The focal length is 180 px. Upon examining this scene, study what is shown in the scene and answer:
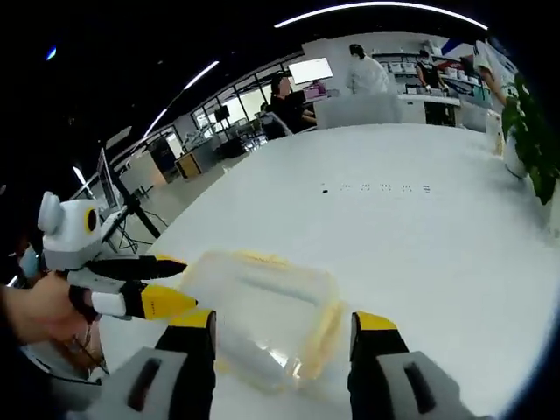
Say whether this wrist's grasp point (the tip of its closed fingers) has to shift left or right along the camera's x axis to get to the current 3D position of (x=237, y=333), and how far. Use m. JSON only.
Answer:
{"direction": "left", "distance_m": 0.065}

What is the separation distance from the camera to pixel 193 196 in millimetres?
3333

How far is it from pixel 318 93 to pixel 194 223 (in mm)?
2756

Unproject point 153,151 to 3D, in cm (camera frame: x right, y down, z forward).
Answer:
(-438.1, -246.7, 485.4)

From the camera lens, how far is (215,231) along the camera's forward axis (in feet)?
1.330

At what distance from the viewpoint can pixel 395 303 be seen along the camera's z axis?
158mm

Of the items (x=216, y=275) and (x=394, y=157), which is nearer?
(x=216, y=275)

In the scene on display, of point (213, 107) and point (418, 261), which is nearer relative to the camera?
point (418, 261)

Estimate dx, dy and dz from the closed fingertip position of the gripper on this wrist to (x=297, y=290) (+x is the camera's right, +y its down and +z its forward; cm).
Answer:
(1.0, 2.8, 9.2)

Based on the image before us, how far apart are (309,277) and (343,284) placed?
0.152 feet

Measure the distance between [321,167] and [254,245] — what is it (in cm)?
29.2

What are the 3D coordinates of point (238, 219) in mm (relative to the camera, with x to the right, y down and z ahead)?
(-97, -10, 409)

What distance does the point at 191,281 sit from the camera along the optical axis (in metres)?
0.300

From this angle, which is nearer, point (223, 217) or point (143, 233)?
point (223, 217)

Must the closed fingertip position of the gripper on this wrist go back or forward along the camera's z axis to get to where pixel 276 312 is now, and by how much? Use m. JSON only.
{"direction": "forward", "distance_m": 0.076}

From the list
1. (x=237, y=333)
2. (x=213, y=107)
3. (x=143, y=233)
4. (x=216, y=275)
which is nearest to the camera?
(x=237, y=333)

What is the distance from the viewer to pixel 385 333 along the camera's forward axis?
64 mm

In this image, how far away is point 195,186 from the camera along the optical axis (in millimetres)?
3845

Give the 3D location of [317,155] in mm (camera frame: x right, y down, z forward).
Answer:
(116, -221, 560)

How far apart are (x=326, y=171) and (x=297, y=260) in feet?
0.904

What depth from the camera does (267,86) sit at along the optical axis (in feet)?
14.957

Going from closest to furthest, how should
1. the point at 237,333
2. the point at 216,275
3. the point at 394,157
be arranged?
the point at 237,333
the point at 216,275
the point at 394,157

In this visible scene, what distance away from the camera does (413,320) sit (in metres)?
0.133

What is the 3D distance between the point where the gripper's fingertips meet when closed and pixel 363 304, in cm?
9.7

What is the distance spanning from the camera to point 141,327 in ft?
0.780

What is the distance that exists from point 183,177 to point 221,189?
5318mm

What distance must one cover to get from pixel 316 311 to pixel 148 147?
6989 mm
